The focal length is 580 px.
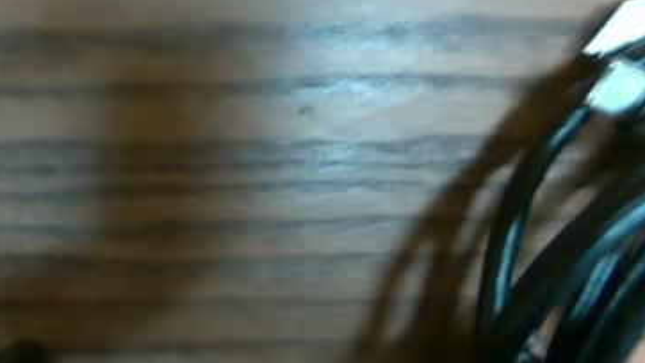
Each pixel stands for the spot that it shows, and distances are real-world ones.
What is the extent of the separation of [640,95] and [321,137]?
5.4 cm

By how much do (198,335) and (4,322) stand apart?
33 mm

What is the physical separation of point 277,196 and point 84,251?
0.03 metres

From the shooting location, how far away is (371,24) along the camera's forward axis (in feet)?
0.34

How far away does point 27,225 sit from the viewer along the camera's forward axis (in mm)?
94

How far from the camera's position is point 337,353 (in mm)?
107

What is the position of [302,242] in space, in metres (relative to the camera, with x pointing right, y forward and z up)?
(-0.004, 0.104, -0.011)

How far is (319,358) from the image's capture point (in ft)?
0.35

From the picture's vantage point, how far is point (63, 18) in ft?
0.30

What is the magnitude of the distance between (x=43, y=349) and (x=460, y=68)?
0.09 metres

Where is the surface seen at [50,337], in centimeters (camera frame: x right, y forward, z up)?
(-4.7, 9.7, -2.7)

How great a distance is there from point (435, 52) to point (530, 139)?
2.4 cm

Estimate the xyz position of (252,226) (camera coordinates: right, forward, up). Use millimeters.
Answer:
(-13, 102, -8)

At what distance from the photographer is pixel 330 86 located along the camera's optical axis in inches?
4.01

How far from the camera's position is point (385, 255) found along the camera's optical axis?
107 millimetres

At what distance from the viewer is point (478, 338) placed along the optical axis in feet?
0.31

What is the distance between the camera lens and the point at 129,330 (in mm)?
99
